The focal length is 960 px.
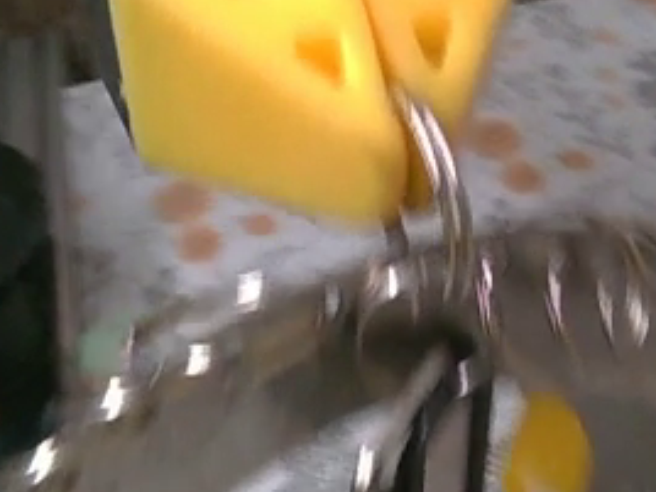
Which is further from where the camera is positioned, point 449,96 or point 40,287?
point 40,287

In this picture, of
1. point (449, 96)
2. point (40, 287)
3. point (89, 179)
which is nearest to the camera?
point (449, 96)

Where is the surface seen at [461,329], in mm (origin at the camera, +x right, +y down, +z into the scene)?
(15, 10, 110)

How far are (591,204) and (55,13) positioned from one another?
0.426 meters

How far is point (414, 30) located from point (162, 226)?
19.46 inches

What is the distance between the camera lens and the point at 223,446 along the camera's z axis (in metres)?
0.112

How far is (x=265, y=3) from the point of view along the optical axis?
0.100 meters

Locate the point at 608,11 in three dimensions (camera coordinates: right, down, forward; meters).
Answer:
(0.213, -0.178, 0.714)

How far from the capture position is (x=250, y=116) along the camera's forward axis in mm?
103

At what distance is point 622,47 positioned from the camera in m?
0.681

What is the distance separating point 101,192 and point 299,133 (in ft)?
1.735

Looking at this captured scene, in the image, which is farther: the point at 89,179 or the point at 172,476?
the point at 89,179

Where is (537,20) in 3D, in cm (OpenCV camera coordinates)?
(15.7, -16.9, 71.0)

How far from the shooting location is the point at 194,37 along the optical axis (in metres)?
0.099

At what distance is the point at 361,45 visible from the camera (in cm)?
10.0

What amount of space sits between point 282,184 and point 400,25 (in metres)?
0.022

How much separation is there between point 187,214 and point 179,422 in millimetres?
491

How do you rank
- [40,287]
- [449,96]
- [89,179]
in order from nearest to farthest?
1. [449,96]
2. [40,287]
3. [89,179]

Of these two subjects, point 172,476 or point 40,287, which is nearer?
point 172,476

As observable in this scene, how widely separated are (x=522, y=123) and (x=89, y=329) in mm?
306

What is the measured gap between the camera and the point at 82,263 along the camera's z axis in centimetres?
56.9

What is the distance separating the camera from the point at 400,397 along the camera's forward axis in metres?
0.114

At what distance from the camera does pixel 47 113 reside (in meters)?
0.665
